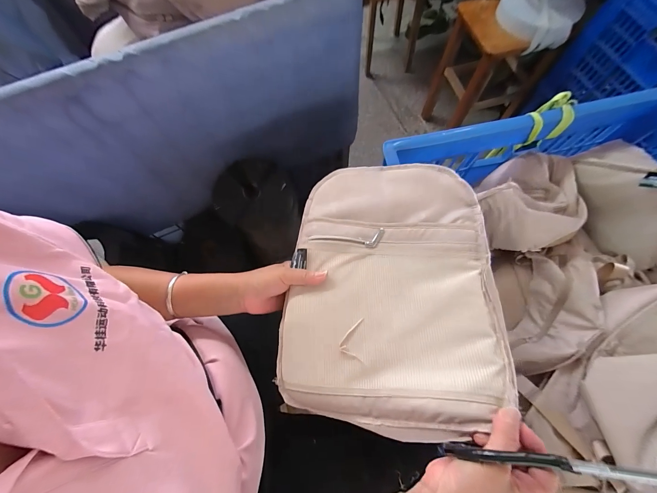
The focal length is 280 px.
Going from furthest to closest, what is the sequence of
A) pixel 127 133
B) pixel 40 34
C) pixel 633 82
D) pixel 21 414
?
pixel 40 34
pixel 633 82
pixel 127 133
pixel 21 414

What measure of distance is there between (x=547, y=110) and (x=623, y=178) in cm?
18.7

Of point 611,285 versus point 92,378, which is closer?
point 92,378

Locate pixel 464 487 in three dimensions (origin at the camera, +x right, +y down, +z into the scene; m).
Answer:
(0.120, 0.212, 0.248)

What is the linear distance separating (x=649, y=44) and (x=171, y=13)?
42.77 inches

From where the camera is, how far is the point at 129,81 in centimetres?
44.6

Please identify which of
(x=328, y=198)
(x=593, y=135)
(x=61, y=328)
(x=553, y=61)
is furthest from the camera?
(x=553, y=61)

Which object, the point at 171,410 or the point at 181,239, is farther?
the point at 181,239

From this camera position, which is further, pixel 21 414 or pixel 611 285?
pixel 611 285

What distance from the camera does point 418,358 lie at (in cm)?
35.3

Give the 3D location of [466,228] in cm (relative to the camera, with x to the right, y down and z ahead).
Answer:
(20.2, -2.6, 41.2)

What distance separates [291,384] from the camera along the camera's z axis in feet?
1.215

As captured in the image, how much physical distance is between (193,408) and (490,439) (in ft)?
0.956

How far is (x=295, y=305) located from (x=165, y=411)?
0.188 m

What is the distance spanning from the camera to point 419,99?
52.52 inches

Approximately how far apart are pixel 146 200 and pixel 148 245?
176mm

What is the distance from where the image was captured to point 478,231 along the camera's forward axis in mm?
403

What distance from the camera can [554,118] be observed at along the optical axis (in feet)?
1.828

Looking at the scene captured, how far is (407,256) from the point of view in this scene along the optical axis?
1.359ft

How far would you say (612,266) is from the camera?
0.508 meters

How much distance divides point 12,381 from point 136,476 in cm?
10.4

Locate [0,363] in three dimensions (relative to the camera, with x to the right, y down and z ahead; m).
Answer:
(-0.156, 0.056, 0.134)

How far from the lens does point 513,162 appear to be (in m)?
0.614
